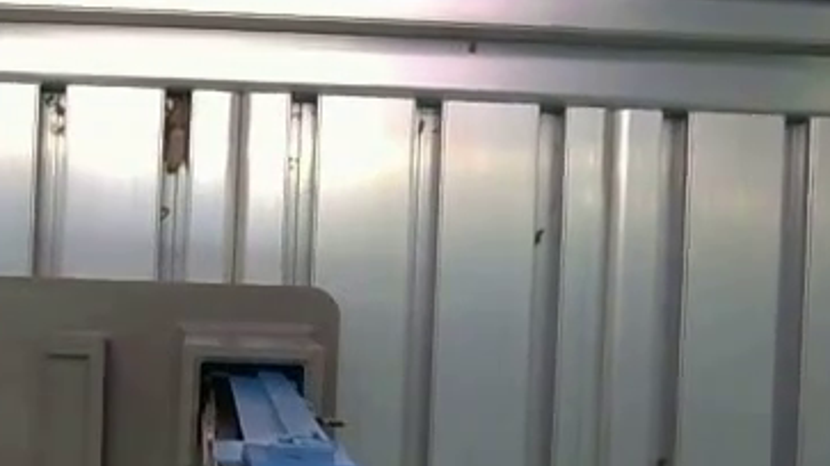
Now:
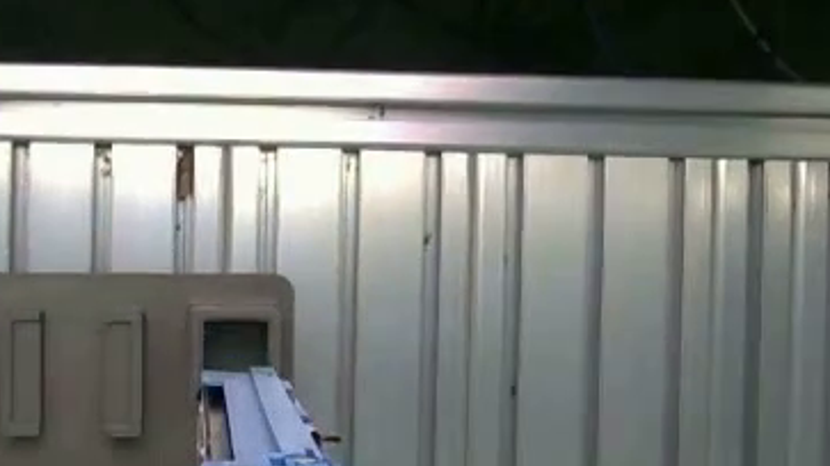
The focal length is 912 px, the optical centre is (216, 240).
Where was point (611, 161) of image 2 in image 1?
[820, 124]
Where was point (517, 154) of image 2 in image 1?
[679, 111]
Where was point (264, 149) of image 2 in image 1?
[297, 98]
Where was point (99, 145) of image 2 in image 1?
[47, 86]
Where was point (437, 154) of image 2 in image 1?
[558, 109]
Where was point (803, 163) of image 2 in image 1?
out of view
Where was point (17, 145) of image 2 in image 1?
out of view
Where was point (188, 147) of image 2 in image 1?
[183, 92]
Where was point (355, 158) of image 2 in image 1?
[434, 115]
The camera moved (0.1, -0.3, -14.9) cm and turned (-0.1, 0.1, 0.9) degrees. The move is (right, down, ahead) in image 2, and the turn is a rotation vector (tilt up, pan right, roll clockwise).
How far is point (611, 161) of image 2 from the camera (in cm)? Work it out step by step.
Same point in image 1: (820, 124)
Lens distortion: too large to triangulate
Estimated depth ≈ 43.8 cm
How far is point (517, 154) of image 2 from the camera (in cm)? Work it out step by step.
Same point in image 1: (679, 111)
Lens distortion: small
With the camera's turn undone = (679, 111) rotated by (0.1, -0.1, -0.9) degrees = (675, 102)
Shift in x = 675 - 517 = 158 px
Pixels from centre = 675 - 216 = 459 px
Depth = (focal length · move right - pixels from centre · move ahead) / shift = (912 · 0.1 - 459 · (-14.9)) / 158 = (91.2 - (-6839.1)) / 158 = 6930.3 / 158 = 43.9 cm
